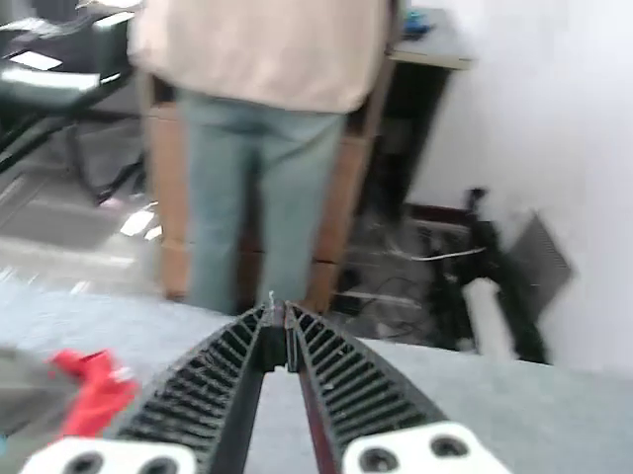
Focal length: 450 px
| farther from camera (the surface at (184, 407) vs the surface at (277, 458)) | surface at (277, 458) |
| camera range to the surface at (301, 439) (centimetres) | 42 |
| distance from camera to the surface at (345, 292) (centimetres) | 142 |
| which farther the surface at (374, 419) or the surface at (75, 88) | surface at (75, 88) |
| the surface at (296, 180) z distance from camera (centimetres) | 80 |
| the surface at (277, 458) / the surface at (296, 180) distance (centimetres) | 50 |
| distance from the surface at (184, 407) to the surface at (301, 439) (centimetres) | 37 |
